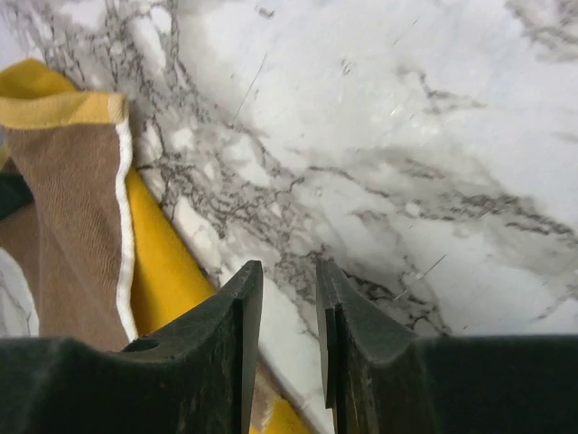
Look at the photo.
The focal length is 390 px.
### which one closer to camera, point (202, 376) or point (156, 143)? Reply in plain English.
It's point (202, 376).

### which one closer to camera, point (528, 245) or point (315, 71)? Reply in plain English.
It's point (528, 245).

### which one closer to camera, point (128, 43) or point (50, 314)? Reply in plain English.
It's point (128, 43).

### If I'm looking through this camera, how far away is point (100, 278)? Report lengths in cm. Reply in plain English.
That's 21.6 centimeters.

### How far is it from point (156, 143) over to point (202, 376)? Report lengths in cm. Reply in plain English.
17.0 centimeters

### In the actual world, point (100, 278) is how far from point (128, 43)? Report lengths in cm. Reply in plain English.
Estimated: 12.7 centimeters.

